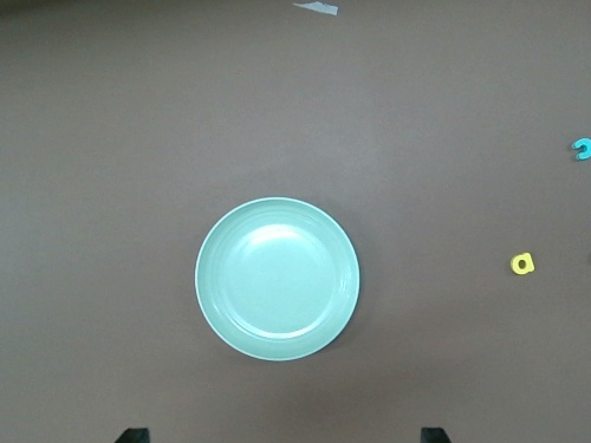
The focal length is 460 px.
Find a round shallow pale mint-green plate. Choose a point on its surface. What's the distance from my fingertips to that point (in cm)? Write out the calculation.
Where the fingertips would meet: pixel (287, 438), depth ≈ 16.4 cm
Round shallow pale mint-green plate: pixel (277, 271), depth ≈ 56.6 cm
Ahead = object depth − fingertip depth = 56.6 − 16.4 = 40.2 cm
Right of the fingertips ≈ -3.7 cm
Down from the fingertips ≈ -5.5 cm
Total distance = √(ahead² + right² + down²) = √(40.2² + (-3.7)² + (-5.5)²) = 40.7 cm
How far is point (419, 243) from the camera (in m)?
0.566
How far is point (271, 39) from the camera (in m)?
0.553
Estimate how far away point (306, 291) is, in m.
0.567
